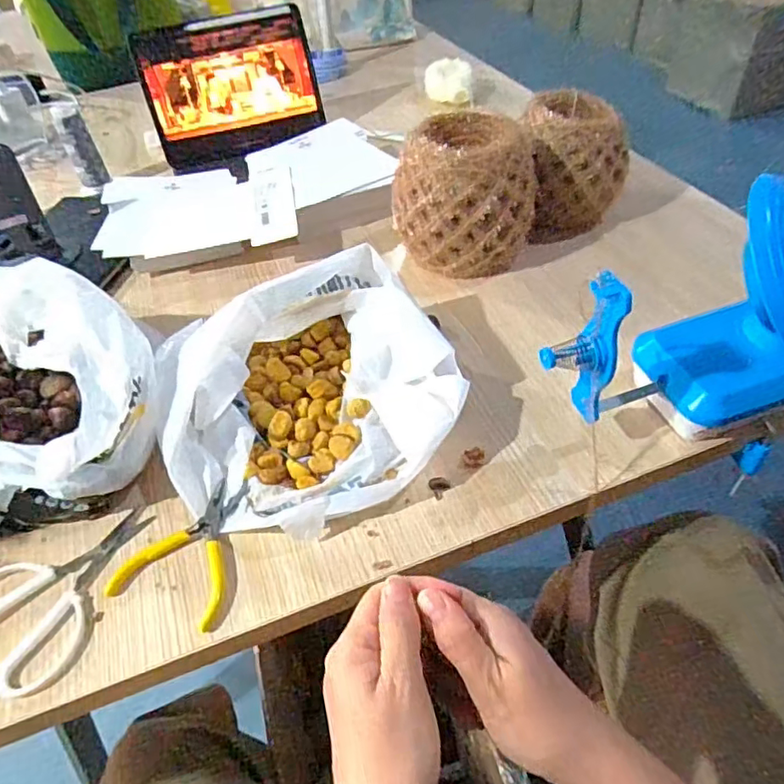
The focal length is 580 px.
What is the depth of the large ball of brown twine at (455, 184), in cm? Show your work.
Edge pixels: (464, 109), (464, 279)
Actual size parallel to the image plane: about 18.7 cm
Size in the image = 279 - 109 = 170 px
Depth = focal length * actual size / size in the image = 580 * 18.7 / 170 = 63.8 cm
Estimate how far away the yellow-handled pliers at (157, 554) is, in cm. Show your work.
Edge pixels: (210, 500), (209, 630)
Actual size parallel to the image plane: about 9.9 cm
Size in the image = sqrt((210 - 209)^2 + (630 - 500)^2) = 130 px
Depth = focal length * actual size / size in the image = 580 * 9.9 / 130 = 44.2 cm
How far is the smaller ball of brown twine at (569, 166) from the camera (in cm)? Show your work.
Edge pixels: (569, 89), (569, 239)
Actual size parallel to the image plane: about 17.7 cm
Size in the image = 239 - 89 = 150 px
Depth = focal length * actual size / size in the image = 580 * 17.7 / 150 = 68.4 cm
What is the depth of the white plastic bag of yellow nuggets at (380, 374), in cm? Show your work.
Edge pixels: (171, 482), (450, 343)
Actual size parallel to the image plane: about 26.0 cm
Size in the image = sqrt((450 - 171)^2 + (482 - 343)^2) = 312 px
Depth = focal length * actual size / size in the image = 580 * 26.0 / 312 = 48.3 cm
